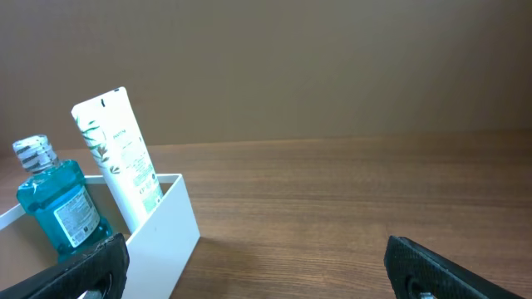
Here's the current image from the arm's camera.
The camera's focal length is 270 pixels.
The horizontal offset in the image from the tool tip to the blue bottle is 24 cm left.
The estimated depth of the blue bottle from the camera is 30 cm.
